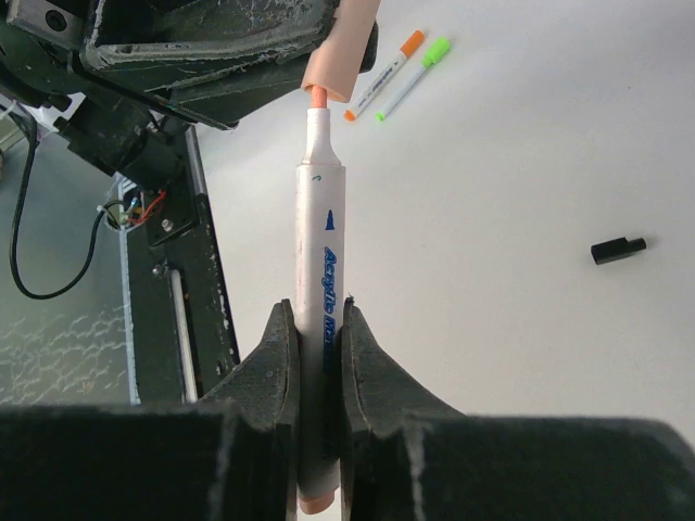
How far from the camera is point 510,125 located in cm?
42.4

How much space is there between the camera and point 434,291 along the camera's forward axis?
39.2cm

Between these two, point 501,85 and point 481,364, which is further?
point 501,85

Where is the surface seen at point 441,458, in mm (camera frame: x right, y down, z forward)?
(6, 14, 32)

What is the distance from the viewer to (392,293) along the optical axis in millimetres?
406

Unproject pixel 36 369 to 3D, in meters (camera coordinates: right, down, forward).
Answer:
(-0.375, 0.132, 0.545)

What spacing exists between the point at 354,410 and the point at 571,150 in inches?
15.22

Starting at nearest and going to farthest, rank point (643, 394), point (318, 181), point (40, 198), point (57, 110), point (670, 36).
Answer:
point (318, 181) < point (643, 394) < point (670, 36) < point (57, 110) < point (40, 198)

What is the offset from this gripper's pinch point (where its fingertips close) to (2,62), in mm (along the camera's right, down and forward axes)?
(-160, -113, 69)

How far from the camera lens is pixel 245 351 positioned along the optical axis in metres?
0.442

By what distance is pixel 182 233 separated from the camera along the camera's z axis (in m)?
0.533

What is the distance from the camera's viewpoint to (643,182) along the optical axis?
361mm

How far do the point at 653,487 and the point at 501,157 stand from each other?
413 mm

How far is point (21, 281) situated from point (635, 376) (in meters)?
0.711

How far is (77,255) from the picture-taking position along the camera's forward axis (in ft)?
1.962

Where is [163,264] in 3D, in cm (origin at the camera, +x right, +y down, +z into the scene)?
(-21.0, 0.4, 52.4)

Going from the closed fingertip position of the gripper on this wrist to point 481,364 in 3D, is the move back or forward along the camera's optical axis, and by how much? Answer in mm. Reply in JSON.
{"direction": "forward", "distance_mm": 207}

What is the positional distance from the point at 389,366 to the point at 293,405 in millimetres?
26

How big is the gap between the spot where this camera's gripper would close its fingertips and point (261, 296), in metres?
0.321

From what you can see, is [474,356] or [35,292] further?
[35,292]

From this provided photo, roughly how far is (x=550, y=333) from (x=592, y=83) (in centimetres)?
22.5

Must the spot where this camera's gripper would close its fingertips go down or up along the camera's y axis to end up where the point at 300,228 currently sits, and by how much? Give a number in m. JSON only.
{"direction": "up", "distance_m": 0.025}

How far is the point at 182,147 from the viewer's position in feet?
1.918

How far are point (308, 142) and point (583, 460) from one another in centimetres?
9.2

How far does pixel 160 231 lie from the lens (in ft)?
1.777

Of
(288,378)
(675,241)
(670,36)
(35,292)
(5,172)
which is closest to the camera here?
(288,378)

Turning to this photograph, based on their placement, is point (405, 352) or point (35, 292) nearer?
point (405, 352)
